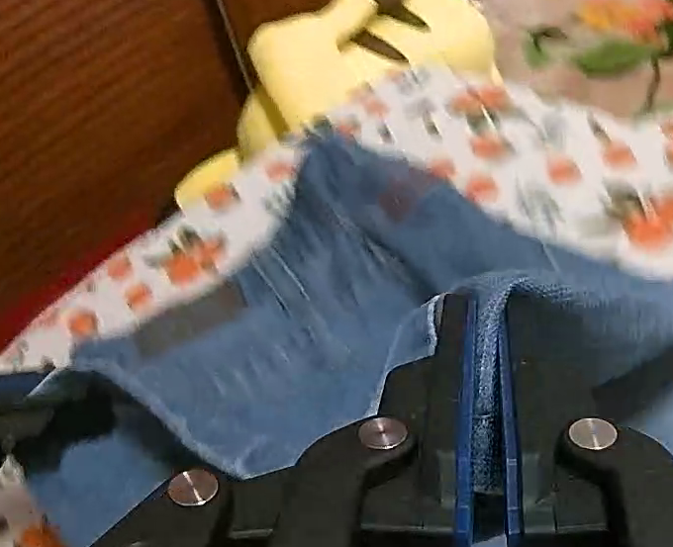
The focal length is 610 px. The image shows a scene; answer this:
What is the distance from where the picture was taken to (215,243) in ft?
1.29

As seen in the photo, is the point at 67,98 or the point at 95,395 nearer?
the point at 95,395

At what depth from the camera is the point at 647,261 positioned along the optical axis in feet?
0.91

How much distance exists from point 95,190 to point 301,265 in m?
0.68

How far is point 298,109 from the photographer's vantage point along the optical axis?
2.148 ft

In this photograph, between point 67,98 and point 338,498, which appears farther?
point 67,98

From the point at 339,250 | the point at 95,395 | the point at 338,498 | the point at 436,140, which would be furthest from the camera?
the point at 436,140

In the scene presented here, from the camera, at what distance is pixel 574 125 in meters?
0.36

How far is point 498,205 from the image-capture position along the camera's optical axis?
0.34m

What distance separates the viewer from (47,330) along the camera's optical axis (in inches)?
15.02

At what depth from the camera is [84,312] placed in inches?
15.16

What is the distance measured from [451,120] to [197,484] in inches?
14.56

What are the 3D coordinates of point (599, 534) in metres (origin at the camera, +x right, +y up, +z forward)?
(0.030, -0.034, 0.066)

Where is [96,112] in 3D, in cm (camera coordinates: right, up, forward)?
(-36.1, 21.5, 83.8)

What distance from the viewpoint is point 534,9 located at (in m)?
0.94

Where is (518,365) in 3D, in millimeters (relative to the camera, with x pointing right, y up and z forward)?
(29, -16, 98)

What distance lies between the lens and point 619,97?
755mm

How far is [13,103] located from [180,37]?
27.7 centimetres

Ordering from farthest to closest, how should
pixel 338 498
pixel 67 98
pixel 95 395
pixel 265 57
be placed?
pixel 67 98, pixel 265 57, pixel 95 395, pixel 338 498

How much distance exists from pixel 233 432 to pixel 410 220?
0.12m

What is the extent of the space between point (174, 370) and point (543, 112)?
0.923ft

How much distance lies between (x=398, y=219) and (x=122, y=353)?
6.68 inches

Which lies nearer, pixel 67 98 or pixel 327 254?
pixel 327 254
